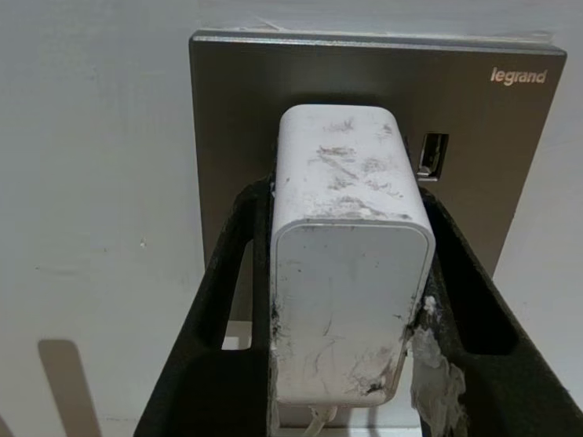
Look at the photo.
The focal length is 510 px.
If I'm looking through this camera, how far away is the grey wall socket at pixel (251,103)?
12 centimeters.
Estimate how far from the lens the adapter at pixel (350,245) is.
10 centimeters.
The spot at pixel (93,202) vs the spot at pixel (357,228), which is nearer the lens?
The spot at pixel (357,228).
